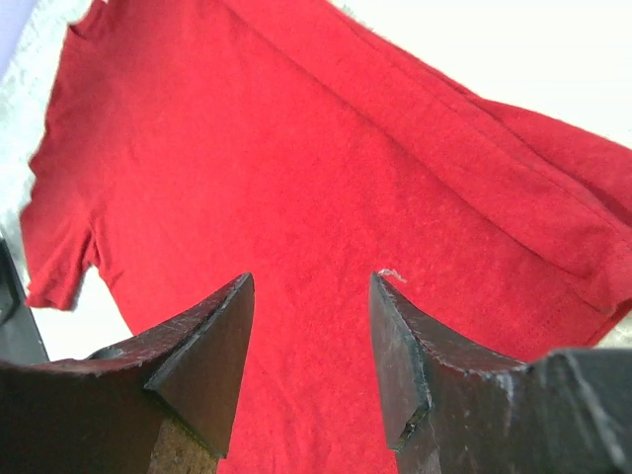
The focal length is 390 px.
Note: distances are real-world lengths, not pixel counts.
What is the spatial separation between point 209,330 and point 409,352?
47 mm

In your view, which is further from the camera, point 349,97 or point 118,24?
point 118,24

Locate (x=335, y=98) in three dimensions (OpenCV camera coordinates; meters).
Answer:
(0.009, -0.109, 0.310)

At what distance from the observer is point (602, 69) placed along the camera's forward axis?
22.5 cm

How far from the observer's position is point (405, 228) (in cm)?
27.5

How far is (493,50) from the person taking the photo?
0.256 m

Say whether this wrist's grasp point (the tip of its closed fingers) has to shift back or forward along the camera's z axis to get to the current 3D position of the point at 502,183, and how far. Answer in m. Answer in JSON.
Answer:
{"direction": "forward", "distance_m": 0.074}

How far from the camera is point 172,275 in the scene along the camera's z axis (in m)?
0.390

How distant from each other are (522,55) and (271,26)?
20.9 centimetres

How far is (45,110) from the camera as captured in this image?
1.787ft

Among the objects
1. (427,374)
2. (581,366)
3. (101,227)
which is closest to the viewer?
(581,366)

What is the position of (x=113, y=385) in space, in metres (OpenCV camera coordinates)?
(-0.029, 0.021, 0.053)

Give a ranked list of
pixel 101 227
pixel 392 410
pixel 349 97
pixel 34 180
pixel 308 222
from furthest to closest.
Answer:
pixel 34 180
pixel 101 227
pixel 308 222
pixel 349 97
pixel 392 410

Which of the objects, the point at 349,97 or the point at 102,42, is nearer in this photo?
the point at 349,97

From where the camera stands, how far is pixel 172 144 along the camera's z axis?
1.325 ft

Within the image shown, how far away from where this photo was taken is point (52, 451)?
0.046m

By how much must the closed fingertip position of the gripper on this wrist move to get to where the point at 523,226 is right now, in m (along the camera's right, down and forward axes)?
(0.119, -0.023, 0.069)

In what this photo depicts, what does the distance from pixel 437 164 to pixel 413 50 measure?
97mm

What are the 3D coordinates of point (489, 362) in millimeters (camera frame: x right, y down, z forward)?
(29, 22, 67)

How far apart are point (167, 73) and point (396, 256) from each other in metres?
0.321

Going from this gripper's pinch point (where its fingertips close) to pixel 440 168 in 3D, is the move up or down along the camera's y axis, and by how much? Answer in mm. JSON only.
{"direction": "up", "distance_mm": 61}

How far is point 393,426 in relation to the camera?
9.5 centimetres

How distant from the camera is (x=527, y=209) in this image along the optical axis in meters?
0.216

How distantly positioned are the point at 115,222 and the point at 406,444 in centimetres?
44.5

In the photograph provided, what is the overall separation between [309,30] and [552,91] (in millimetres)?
188

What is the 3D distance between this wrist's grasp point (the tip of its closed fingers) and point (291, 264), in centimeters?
17.3

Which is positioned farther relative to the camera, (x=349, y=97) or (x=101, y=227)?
(x=101, y=227)
